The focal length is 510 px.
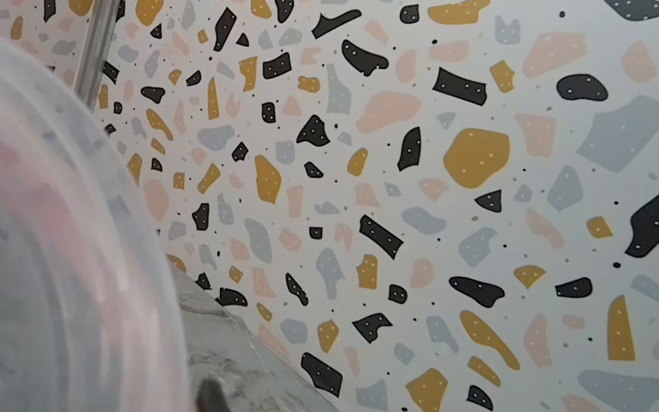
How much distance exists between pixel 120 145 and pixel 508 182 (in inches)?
22.22

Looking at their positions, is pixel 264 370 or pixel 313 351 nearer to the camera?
pixel 264 370

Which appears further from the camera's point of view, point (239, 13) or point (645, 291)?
point (239, 13)

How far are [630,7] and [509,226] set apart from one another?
0.220 metres

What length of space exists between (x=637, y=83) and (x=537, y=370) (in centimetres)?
27.9

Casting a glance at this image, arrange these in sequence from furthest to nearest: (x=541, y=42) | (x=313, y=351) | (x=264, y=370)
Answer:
(x=313, y=351), (x=264, y=370), (x=541, y=42)

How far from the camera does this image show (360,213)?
2.209 feet

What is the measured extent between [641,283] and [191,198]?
1.698 ft

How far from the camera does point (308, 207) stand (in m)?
0.697

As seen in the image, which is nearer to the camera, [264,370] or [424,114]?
[424,114]

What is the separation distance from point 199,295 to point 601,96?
0.517 meters

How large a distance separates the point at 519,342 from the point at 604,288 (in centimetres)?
9.5

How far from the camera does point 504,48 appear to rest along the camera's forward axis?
1.924ft

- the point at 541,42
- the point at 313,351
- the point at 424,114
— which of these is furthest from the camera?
the point at 313,351

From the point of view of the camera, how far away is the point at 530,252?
2.015ft

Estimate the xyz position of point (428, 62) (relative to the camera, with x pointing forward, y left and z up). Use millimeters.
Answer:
(613, -104, 153)

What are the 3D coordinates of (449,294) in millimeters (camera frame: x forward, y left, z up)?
(653, -120, -86)

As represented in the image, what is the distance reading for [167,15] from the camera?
72.7cm

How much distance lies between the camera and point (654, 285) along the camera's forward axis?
1.910ft

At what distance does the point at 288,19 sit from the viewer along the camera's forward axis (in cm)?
66.1

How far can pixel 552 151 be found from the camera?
59.1cm

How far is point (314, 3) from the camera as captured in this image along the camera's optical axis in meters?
0.645

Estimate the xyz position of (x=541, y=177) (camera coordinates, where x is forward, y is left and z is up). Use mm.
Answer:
(597, -199, 33)
